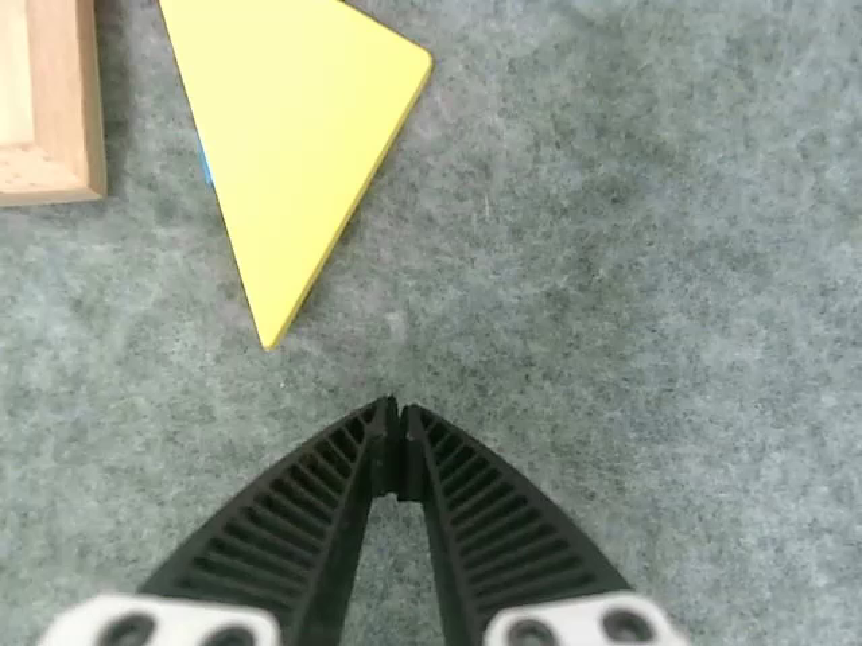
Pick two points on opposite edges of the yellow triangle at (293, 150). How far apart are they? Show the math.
Physical span ~ 4.3 cm
Opposite edges: (212, 175), (406, 117)
Span in pixels = sqrt((406 - 212)**2 + (175 - 117)**2) = 202 px
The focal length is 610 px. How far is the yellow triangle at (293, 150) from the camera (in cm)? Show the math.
Distance = focal length * physical span / span in pixels = 610 * 4.3 / 202 = 13.0 cm
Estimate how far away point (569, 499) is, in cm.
13.9
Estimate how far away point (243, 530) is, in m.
0.09
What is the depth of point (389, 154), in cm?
13.8
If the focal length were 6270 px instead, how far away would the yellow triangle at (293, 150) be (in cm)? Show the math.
Distance = focal length * physical span / span in pixels = 6270 * 4.3 / 202 = 133.5 cm
